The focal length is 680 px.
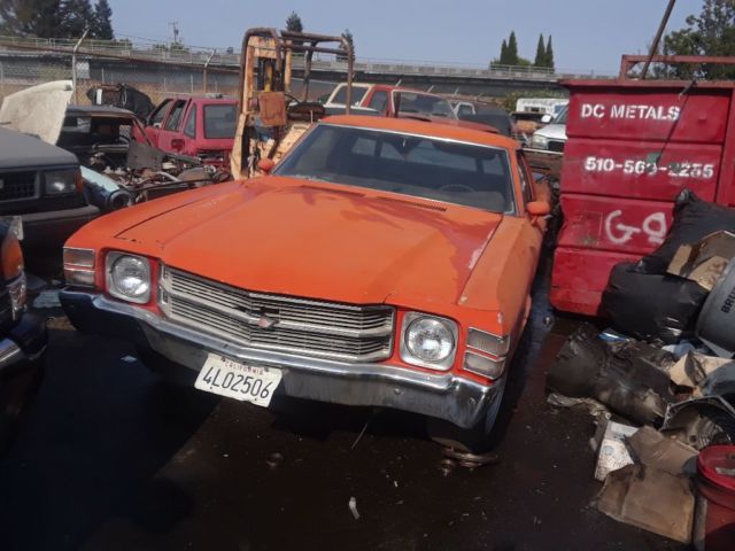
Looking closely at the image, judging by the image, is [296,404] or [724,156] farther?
[724,156]

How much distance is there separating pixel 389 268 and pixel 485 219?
122 cm

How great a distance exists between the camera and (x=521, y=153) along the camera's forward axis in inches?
204

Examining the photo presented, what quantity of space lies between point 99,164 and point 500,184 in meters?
6.06

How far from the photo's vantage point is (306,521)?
294cm

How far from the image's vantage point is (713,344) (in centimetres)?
423

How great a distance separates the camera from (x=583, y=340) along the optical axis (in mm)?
4184

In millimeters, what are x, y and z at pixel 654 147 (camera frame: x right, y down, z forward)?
(2171, -970, 5164)

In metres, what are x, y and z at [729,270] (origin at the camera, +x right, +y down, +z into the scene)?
(2.24, -0.03, 4.21)

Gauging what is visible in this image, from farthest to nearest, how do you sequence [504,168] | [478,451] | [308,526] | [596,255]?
1. [596,255]
2. [504,168]
3. [478,451]
4. [308,526]

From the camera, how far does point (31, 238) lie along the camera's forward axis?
5.23m

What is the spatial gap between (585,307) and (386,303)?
10.5 ft

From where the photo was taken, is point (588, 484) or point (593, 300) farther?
point (593, 300)

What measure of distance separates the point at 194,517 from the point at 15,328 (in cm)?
109

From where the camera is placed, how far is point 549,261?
8.41 metres

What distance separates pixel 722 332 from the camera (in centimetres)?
416

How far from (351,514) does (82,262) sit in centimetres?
178

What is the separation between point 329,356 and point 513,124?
12.2m

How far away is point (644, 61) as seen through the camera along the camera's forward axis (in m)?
5.77

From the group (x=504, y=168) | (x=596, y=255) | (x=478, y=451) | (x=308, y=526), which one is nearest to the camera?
(x=308, y=526)

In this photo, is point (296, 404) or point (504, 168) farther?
point (504, 168)

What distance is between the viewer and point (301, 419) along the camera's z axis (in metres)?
3.80

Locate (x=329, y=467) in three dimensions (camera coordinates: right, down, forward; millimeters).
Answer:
(-191, 954, 3381)
